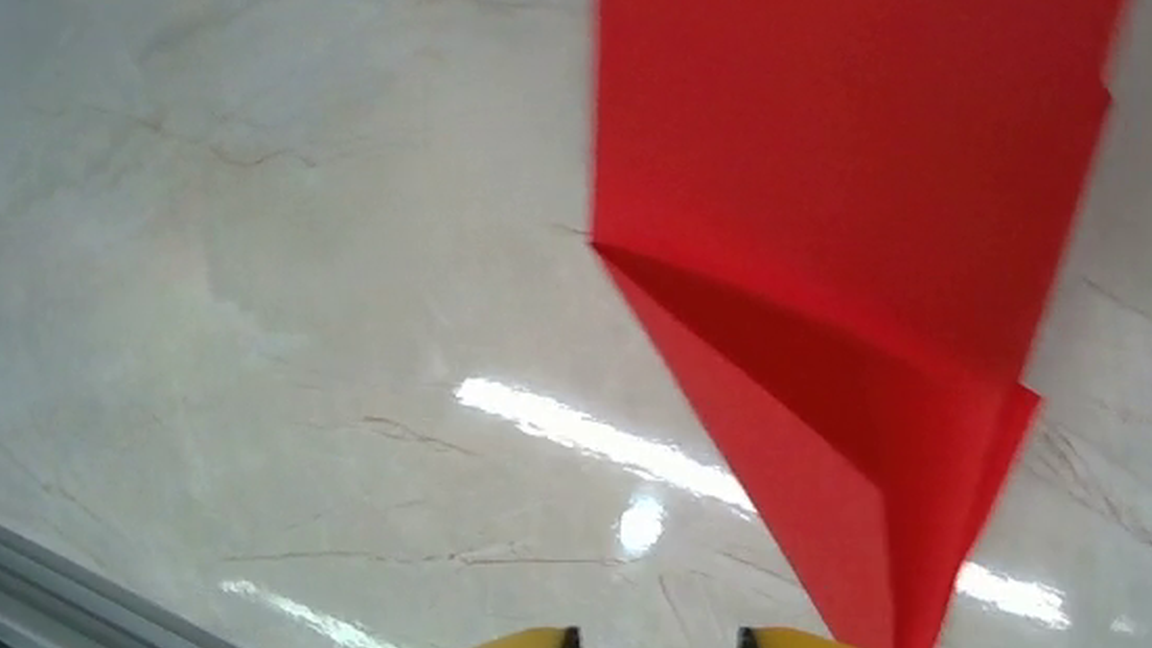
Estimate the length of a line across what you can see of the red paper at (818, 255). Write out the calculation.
Actual size ≈ 9.2 cm
Opposite edges: (600, 252), (1056, 259)
Size in the image = √((1056 - 600)² + (259 - 252)²) = 456 px
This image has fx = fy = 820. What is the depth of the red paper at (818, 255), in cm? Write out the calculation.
Depth = focal length · actual size / size in the image = 820 · 9.2 / 456 = 16.5 cm
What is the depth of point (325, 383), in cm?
21.9
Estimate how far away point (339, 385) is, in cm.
21.8
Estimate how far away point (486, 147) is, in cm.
18.8
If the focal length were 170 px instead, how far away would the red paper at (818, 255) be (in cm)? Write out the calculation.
Depth = focal length · actual size / size in the image = 170 · 9.2 / 456 = 3.4 cm
